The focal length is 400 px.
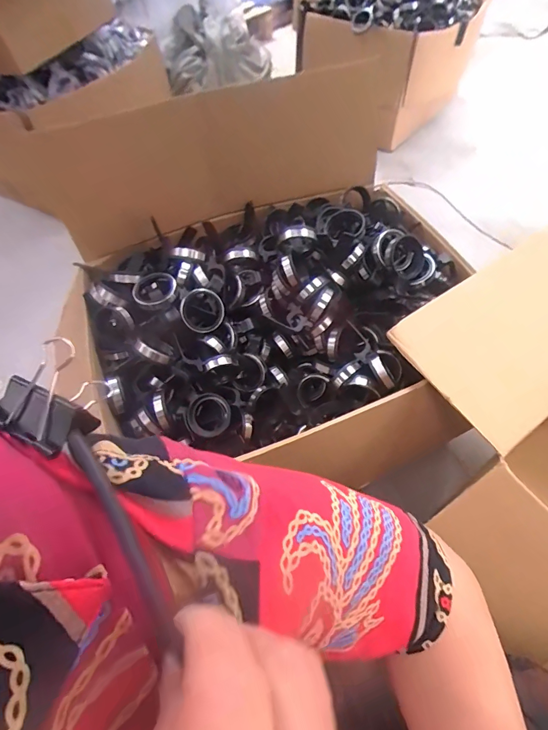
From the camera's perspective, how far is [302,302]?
2.233ft

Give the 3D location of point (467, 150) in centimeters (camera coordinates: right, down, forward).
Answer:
(73.2, -81.4, 151.6)

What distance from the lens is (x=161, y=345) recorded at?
2.137 ft

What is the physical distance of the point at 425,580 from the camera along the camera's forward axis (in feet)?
0.737

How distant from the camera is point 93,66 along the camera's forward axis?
126.0 centimetres

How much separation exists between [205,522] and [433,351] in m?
0.528

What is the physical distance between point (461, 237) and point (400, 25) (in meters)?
0.748

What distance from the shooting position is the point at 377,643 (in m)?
0.220

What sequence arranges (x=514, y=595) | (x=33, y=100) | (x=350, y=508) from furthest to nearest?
(x=33, y=100) → (x=514, y=595) → (x=350, y=508)

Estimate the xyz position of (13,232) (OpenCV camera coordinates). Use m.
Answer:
(-0.892, -0.454, 1.370)

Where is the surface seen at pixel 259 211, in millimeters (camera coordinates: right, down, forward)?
(-31, -322, 838)

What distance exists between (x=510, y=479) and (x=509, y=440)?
5.5cm

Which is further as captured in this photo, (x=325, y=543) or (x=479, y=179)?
(x=479, y=179)

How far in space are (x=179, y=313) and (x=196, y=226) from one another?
0.836 feet

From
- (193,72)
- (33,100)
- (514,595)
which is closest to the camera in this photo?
(514,595)

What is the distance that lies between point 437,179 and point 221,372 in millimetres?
1276

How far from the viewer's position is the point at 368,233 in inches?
29.52

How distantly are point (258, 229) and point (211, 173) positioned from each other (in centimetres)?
82.1

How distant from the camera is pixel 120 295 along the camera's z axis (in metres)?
0.647

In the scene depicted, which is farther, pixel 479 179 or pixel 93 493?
pixel 479 179

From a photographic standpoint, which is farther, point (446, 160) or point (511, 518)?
point (446, 160)

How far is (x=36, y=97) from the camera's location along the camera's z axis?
111.2 centimetres

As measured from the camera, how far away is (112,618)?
12.3 cm
